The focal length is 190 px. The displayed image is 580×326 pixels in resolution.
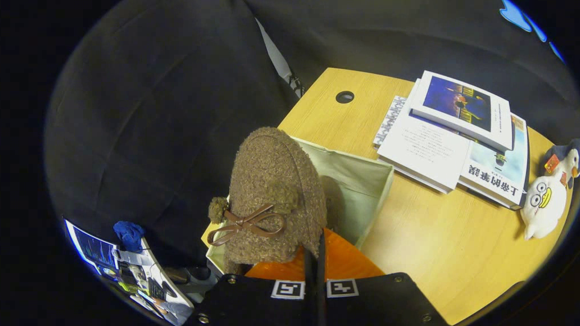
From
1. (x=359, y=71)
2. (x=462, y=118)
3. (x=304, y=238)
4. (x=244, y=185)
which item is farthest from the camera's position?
(x=359, y=71)

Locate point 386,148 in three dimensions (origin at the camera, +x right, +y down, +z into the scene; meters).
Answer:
(0.184, -0.032, 0.323)

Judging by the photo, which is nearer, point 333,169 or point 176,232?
point 333,169

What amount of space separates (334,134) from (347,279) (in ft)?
1.494

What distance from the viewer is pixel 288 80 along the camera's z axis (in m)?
0.950

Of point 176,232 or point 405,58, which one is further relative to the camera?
point 176,232

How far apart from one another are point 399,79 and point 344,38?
258 millimetres

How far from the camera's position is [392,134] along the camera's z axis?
0.328 meters

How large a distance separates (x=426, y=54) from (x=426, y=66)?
0.170ft

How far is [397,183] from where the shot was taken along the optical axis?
13.71 inches

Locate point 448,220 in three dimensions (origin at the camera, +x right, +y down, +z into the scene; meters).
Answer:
(0.310, 0.139, 0.257)

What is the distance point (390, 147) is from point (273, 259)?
317mm

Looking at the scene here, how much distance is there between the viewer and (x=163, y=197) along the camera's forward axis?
695 mm

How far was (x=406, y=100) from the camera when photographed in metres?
0.344

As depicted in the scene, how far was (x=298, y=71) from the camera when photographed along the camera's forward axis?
83.2 centimetres

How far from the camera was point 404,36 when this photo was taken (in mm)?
344

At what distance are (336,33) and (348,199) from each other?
62.4 cm

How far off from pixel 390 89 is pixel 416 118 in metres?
0.219

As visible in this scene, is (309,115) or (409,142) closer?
(409,142)

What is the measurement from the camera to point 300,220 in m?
0.114

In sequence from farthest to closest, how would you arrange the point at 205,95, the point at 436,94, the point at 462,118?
1. the point at 205,95
2. the point at 436,94
3. the point at 462,118

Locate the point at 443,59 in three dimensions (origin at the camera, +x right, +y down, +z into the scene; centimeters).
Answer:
(43.3, -35.2, 32.0)

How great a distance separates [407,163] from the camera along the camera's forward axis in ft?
0.956
